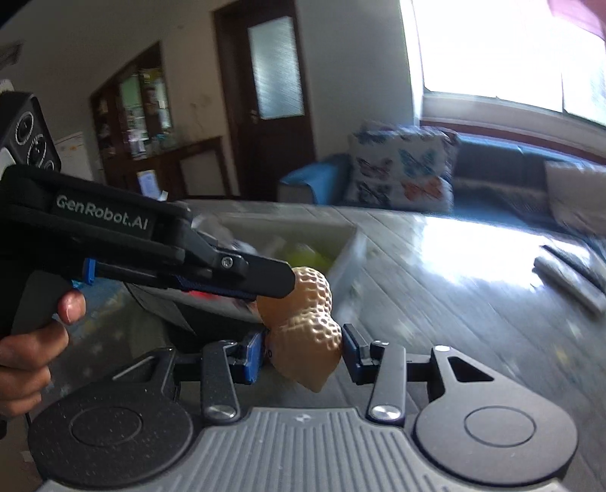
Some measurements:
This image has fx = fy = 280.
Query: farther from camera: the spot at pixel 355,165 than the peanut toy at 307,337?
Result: Yes.
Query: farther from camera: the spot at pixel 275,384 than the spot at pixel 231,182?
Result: No.
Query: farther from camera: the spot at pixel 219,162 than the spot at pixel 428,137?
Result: Yes.
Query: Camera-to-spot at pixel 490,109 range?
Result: The photo places the spot at pixel 490,109 at a depth of 1.68 m.
